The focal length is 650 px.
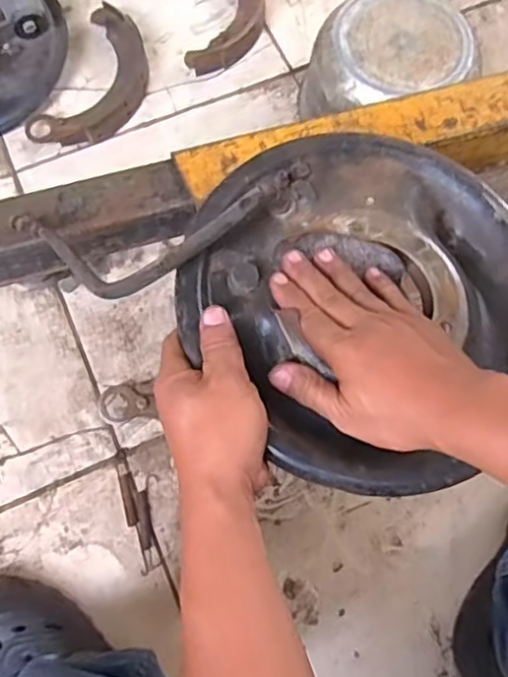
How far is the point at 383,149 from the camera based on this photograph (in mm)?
503

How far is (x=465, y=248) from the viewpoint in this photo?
0.510 metres

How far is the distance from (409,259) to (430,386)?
14.6cm

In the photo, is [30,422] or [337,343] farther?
[30,422]

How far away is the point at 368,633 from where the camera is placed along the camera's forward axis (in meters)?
0.675

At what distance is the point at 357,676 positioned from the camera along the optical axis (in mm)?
661

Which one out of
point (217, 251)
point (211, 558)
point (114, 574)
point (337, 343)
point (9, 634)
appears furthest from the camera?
point (114, 574)

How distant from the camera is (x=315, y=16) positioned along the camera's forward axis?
92.7 cm

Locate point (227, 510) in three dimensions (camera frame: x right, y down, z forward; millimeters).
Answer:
(-14, 94, 362)

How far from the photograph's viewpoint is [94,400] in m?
0.757

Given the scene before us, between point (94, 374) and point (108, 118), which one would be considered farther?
point (108, 118)

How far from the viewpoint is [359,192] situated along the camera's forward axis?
496mm

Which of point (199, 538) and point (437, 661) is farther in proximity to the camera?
point (437, 661)

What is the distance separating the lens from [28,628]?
628 millimetres

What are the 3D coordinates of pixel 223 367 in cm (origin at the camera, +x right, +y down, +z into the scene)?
(-1.8, 1.8, 40.3)

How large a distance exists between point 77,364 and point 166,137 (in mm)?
330

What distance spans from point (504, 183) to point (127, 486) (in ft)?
1.976

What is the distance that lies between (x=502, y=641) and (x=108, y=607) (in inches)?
15.05

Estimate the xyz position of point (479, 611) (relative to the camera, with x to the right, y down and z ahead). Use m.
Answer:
(0.217, 0.262, 0.633)

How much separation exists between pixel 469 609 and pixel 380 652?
100 mm

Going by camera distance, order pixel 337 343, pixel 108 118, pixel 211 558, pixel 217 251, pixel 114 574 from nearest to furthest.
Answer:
pixel 211 558 → pixel 337 343 → pixel 217 251 → pixel 114 574 → pixel 108 118

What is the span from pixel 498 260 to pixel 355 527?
13.73 inches

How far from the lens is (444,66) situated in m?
0.757
